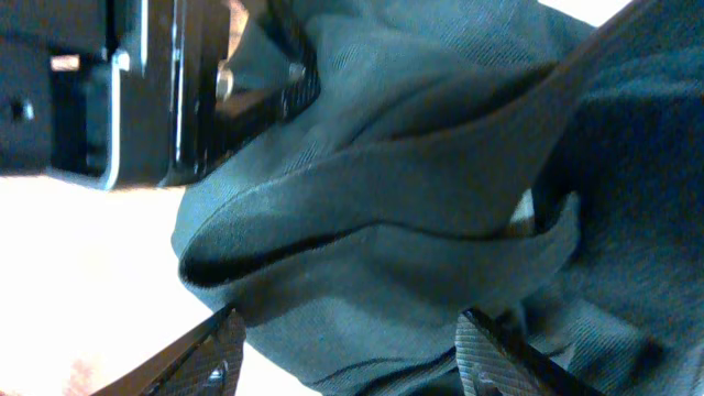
### camera to the spot at pixel 83,305 distance pls
Use centimetres. Just the number.
26.9

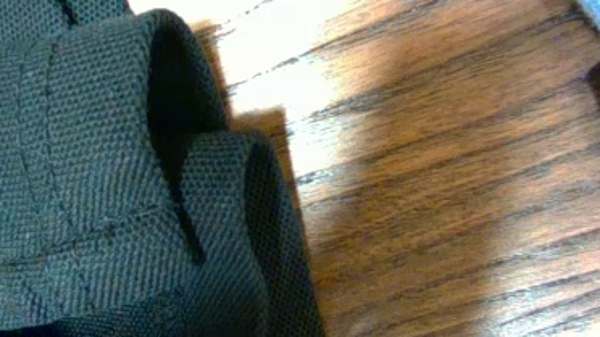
### camera to the spot at pixel 315,16 distance pls
Use centimetres. Just the number.
8.0

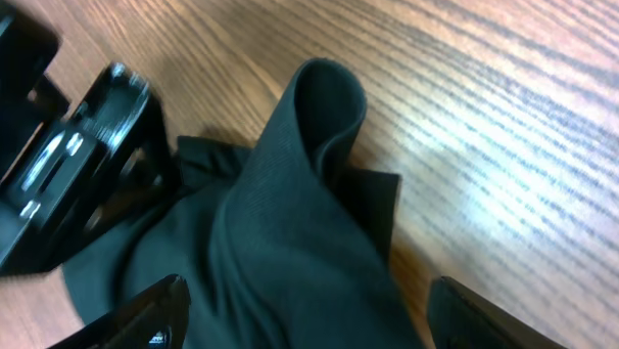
### camera to the spot at pixel 170,329 distance pls
Use centimetres. Just the number.
8.4

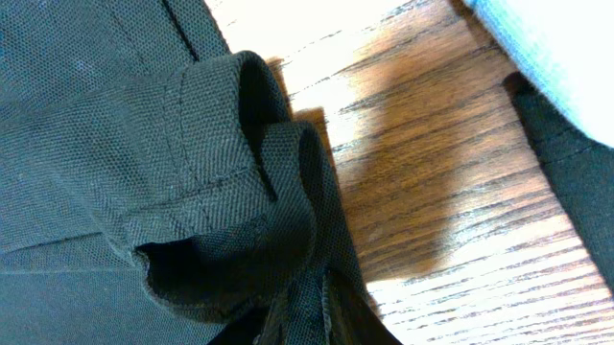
### camera to the black fabric at 192,172 distance pls
Use centimetres. Just the number.
7.1

